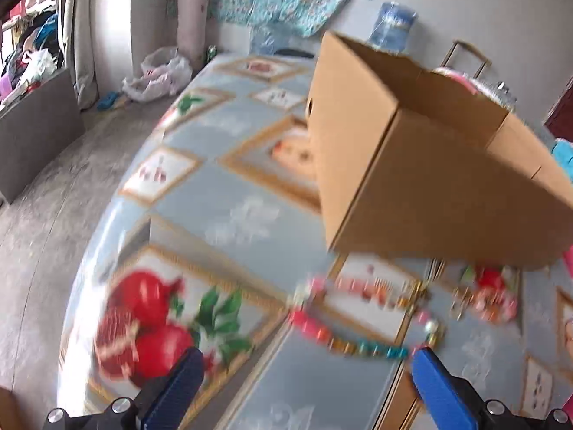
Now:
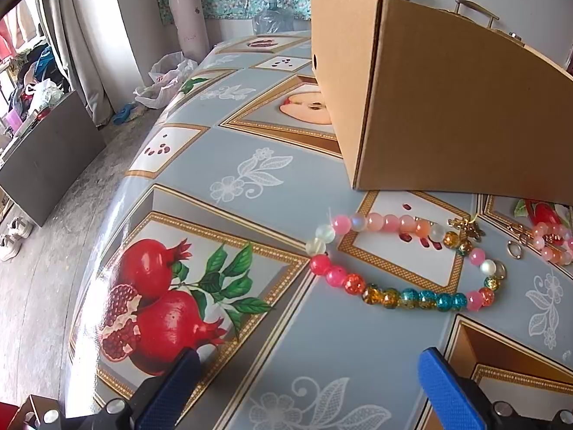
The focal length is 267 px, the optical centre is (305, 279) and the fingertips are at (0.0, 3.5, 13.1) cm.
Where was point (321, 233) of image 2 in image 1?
[300, 289]
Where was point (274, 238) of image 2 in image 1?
[261, 285]
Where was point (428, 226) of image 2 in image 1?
[385, 290]
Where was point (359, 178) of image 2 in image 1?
[335, 244]
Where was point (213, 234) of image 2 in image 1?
[206, 273]
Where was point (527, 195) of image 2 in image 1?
[479, 258]
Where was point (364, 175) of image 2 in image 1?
[340, 243]
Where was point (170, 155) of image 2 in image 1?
[166, 184]
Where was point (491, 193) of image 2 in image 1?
[445, 259]
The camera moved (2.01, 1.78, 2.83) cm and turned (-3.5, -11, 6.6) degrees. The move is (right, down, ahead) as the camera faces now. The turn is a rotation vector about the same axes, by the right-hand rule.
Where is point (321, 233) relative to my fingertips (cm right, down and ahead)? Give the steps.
In image 1: (300, 289)
Lens distortion: small
With the camera's turn undone = (300, 289) rotated by (3.5, 11, -6.6) degrees = (352, 270)
Disparity in y = 270 - 233 = 37 px
Pixels from centre = 270 - 279 = -9 px
Depth = (focal length * move down - pixels from centre * move ahead) / disparity = (267 * 1.78 - (-9) * 2.83) / 37 = (475.26 - (-25.47)) / 37 = 500.73 / 37 = 13.5 cm
Right of the camera = (x - centre x) * depth / focal length = (321 - 305) * 13.5 / 267 = 0.8 cm
Down from the camera = (y - centre y) * depth / focal length = (233 - 279) * 13.5 / 267 = -2.3 cm
Offset = (right, down, depth) - fingertips = (0.8, -2.3, 13.5) - (0.0, 3.5, 13.1) = (0.8, -5.8, 0.4) cm
Between the fingers? no
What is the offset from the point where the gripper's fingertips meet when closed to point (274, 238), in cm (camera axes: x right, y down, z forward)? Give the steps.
In image 1: (261, 285)
Lens distortion: small
With the camera's turn undone = (261, 285) rotated by (3.5, 11, -6.6) degrees = (313, 271)
Disparity in x = 313 - 274 = 39 px
Pixels from centre = 313 - 305 = 8 px
Depth = (focal length * move right - pixels from centre * move ahead) / disparity = (267 * 2.01 - 8 * 2.83) / 39 = (536.67 - 22.64) / 39 = 514.03 / 39 = 13.2 cm
Right of the camera = (x - centre x) * depth / focal length = (274 - 305) * 13.2 / 267 = -1.5 cm
Down from the camera = (y - centre y) * depth / focal length = (238 - 279) * 13.2 / 267 = -2.0 cm
Offset = (right, down, depth) - fingertips = (-1.5, -2.0, 13.2) - (0.0, 3.5, 13.1) = (-1.5, -5.5, 0.1) cm
Between the fingers? no
